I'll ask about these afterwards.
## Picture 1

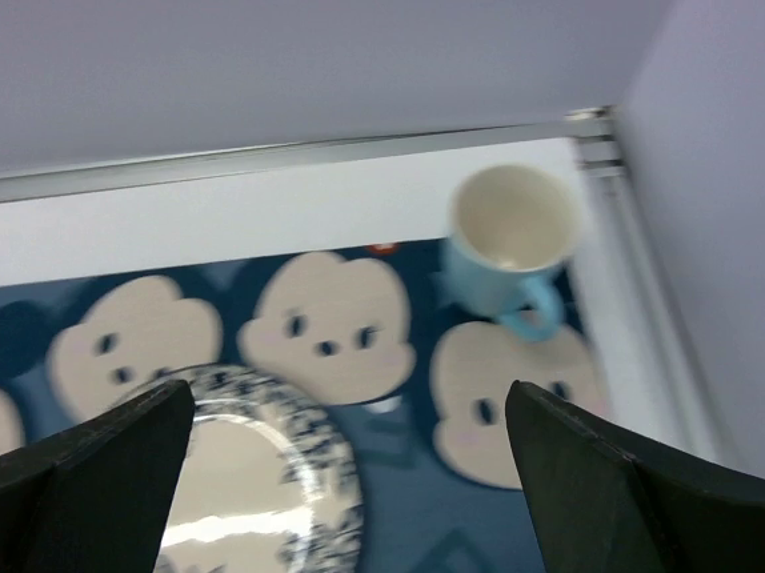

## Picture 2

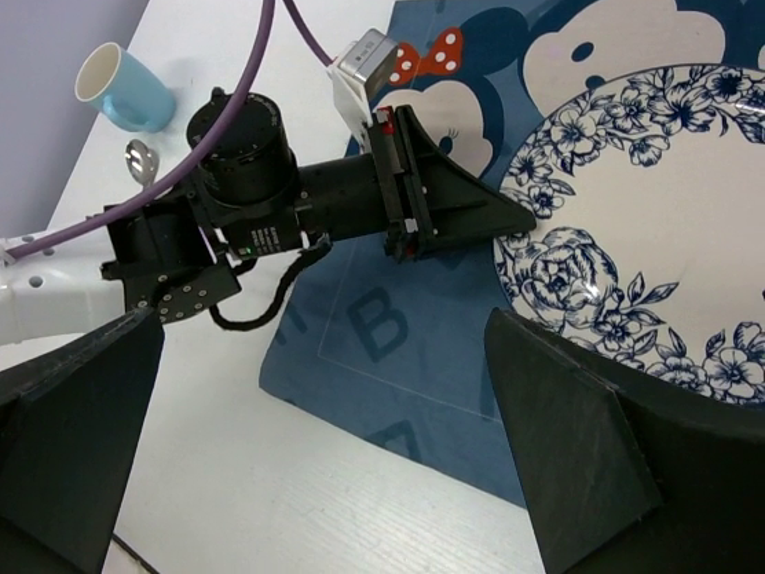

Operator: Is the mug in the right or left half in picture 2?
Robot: Left
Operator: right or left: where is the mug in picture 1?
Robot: Right
